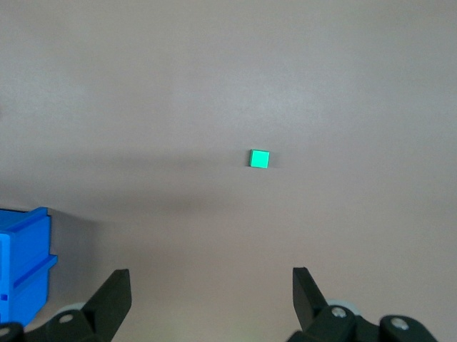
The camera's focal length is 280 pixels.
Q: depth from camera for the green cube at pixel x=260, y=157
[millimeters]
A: 589
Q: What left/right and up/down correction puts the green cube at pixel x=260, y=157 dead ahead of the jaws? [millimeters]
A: right: 79, up: 41
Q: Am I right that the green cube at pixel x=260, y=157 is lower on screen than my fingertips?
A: no
